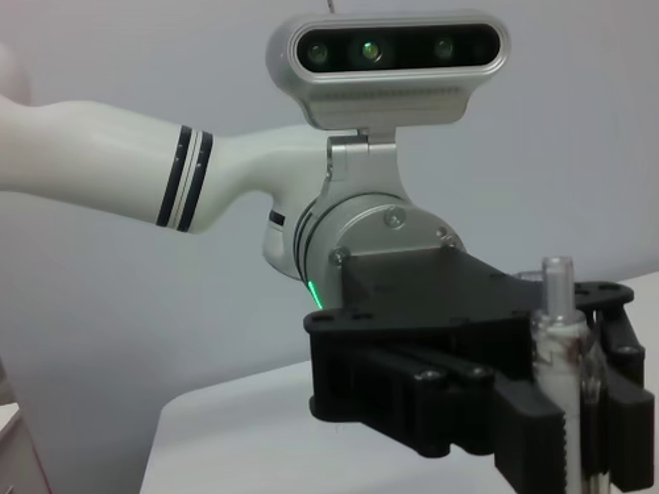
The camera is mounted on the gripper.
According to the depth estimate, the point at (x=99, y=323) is 812 millimeters from the camera.
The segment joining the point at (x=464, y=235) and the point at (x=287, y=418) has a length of 272 millimeters.
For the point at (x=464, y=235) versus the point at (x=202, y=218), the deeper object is the point at (x=464, y=235).
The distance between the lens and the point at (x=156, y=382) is 837 millimeters.
